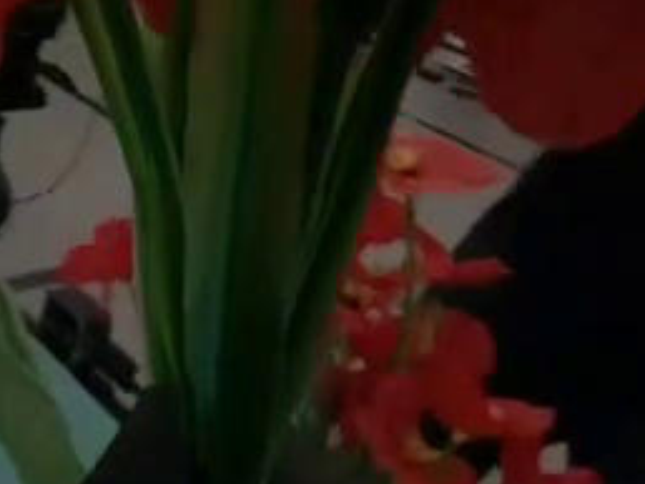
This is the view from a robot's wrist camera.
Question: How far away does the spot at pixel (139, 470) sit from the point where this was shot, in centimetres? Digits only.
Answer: 7.6

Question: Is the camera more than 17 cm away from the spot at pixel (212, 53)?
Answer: nope

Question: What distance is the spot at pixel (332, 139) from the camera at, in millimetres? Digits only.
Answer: 84

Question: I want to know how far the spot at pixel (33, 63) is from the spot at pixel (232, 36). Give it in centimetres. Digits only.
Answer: 94.8

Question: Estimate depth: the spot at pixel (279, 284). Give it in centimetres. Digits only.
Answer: 8.2

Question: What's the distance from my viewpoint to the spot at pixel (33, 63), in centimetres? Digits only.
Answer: 94.1

